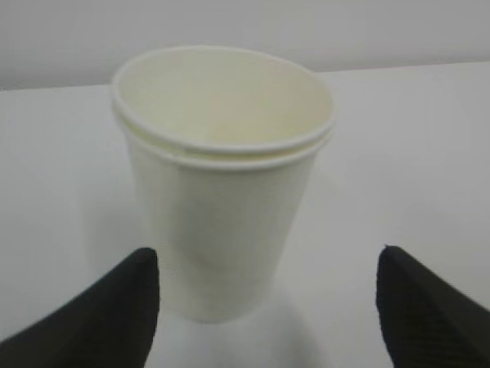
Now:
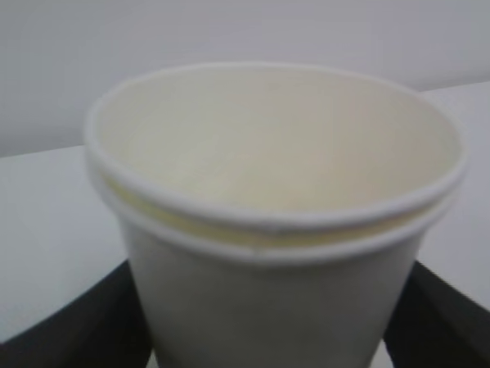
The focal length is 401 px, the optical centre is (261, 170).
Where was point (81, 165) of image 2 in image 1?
[91, 109]
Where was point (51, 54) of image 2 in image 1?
[70, 12]
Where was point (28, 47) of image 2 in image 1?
[50, 5]
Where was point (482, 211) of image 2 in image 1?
[404, 171]
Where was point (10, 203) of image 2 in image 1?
[36, 133]
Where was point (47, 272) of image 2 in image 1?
[67, 184]
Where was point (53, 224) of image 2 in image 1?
[70, 152]
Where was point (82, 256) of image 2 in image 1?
[93, 176]
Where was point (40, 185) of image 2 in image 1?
[59, 121]
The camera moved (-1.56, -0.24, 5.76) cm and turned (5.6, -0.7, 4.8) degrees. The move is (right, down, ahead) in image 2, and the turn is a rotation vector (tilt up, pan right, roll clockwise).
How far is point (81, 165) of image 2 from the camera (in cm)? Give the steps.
Match in image 1: (91, 109)
Lens distortion: small
With the camera's turn undone = (91, 109) rotated by (-5.6, 0.7, -4.8) degrees = (95, 163)
Disparity in x = 95 − 81 = 14 px
Pixels from centre = 95 − 261 = -166 px
Depth = (focal length × move right − pixels from centre × move ahead) ÷ disparity = (401 × (-1.56) − (-166) × 5.76) ÷ 14 = (-625.56 − (-956.16)) ÷ 14 = 330.6 ÷ 14 = 23.6 cm
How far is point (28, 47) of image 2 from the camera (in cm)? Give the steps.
Match in image 1: (50, 5)
Lens distortion: small
With the camera's turn undone = (50, 5) rotated by (-5.6, 0.7, -4.8) degrees = (52, 67)
Disparity in x = 52 − 28 = 24 px
Pixels from centre = 52 − 261 = -209 px
Depth = (focal length × move right − pixels from centre × move ahead) ÷ disparity = (401 × (-1.56) − (-209) × 5.76) ÷ 24 = (-625.56 − (-1203.84)) ÷ 24 = 578.28 ÷ 24 = 24.1 cm
